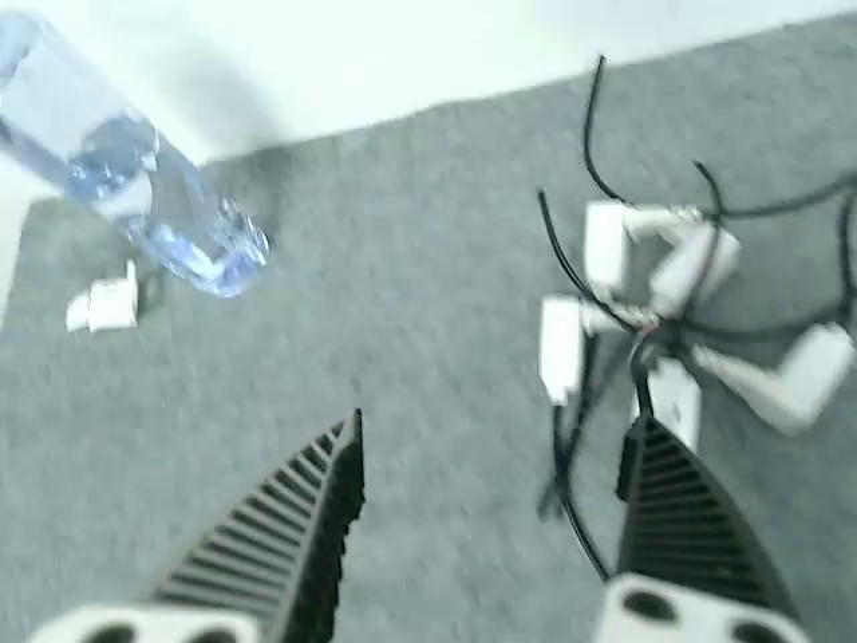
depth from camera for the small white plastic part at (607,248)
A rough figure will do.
35 cm
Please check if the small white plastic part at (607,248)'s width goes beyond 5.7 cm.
no
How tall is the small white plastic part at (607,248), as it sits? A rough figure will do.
3 cm
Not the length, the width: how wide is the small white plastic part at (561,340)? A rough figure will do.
2 cm
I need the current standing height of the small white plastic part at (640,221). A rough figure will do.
3 cm
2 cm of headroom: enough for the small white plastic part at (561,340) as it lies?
no
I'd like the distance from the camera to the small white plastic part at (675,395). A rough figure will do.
31 cm
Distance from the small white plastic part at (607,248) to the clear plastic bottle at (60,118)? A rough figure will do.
28 cm
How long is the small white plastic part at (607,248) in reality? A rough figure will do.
5 cm
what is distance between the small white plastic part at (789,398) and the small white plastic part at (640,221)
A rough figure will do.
12 cm
